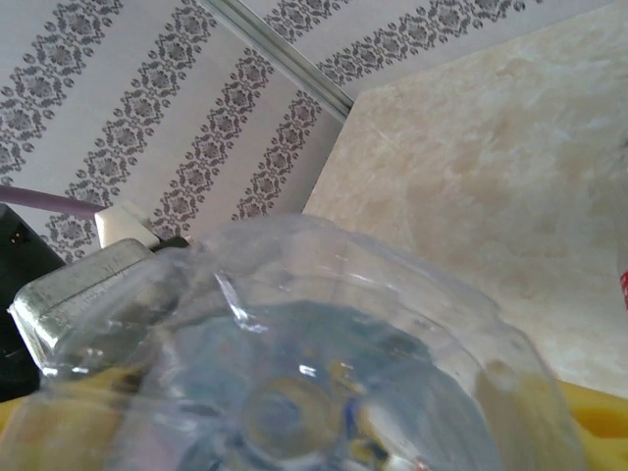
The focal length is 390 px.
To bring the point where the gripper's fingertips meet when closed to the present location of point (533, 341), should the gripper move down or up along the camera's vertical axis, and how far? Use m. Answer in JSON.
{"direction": "down", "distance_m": 0.053}

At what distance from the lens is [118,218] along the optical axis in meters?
0.145

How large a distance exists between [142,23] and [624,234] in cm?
74.0

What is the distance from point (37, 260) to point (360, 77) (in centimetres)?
70.0

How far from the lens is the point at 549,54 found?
46.0 cm

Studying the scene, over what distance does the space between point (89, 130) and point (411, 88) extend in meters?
0.544

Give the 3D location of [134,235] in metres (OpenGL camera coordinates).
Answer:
(-0.066, 0.001, -0.143)

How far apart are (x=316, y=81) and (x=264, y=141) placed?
172mm

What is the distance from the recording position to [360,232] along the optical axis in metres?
0.593

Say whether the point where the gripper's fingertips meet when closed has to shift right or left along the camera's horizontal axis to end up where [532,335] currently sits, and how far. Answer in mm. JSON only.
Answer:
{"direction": "right", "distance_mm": 190}

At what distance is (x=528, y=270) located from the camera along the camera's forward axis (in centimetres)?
36.3

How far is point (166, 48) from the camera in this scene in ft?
2.216

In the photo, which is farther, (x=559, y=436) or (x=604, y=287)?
(x=604, y=287)

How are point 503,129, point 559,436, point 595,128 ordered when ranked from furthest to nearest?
point 503,129, point 595,128, point 559,436

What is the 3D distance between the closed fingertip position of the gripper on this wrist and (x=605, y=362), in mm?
297

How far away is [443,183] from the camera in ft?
1.657

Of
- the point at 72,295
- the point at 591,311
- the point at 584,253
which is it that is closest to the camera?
the point at 72,295

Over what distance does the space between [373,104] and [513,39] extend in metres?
0.275

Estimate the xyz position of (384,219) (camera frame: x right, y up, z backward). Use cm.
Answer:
(10.2, 3.0, -56.4)

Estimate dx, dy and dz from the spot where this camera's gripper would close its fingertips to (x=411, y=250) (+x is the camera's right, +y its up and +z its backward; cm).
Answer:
(12.4, 2.1, -40.1)

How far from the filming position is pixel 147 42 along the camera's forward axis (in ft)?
2.161

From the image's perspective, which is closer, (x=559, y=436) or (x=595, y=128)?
(x=559, y=436)

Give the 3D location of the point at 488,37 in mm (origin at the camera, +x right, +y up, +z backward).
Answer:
(246, 285, -540)

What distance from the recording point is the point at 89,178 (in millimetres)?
634

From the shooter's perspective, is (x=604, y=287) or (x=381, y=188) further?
(x=381, y=188)

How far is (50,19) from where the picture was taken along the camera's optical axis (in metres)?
0.586

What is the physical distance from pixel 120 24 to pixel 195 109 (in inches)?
6.86
